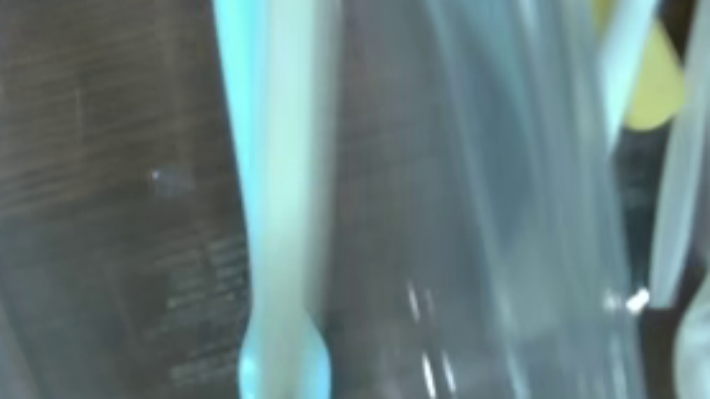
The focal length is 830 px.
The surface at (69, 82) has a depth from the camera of two hundred eleven millimetres.
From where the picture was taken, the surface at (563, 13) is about two hundred twenty-five millimetres away.
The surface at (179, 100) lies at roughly two hundred eighteen millimetres from the camera.
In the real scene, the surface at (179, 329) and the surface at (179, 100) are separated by sixty-five millimetres, point to point.
